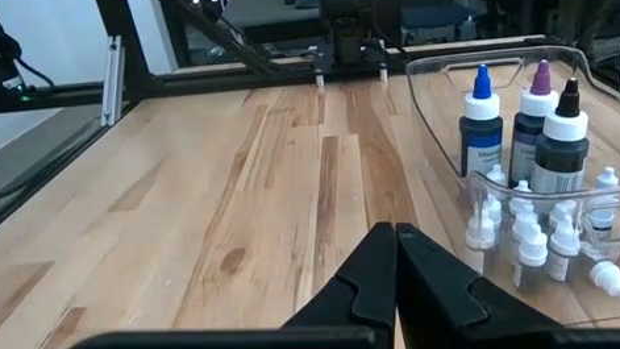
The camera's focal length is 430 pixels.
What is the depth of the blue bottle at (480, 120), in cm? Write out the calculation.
Real size ≈ 2.9 cm
Endpoints: (460, 120), (502, 120)
Size in pixels = 502 − 460 = 42 px
Distance from the camera = focal length × real size ÷ size in pixels = 430 × 2.9 ÷ 42 = 29.7 cm
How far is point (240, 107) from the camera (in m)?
0.664
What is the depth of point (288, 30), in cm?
103.7
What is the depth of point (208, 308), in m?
0.299
